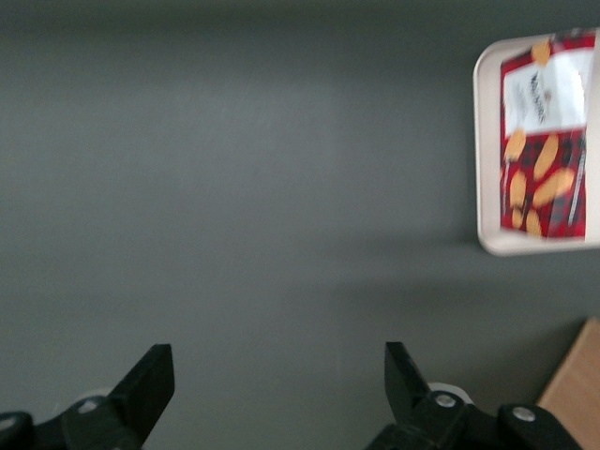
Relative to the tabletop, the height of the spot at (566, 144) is 102 millimeters.
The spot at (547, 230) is 89 millimeters above the tabletop.
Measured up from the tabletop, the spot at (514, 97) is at 35 millimeters.
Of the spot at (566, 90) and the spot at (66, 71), the spot at (66, 71) is lower.
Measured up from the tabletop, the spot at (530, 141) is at 58 millimeters.
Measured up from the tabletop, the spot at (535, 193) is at 66 millimeters.
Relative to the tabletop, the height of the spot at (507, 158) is 17 millimeters.
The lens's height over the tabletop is 502 millimeters.
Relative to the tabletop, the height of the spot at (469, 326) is 0 millimeters.
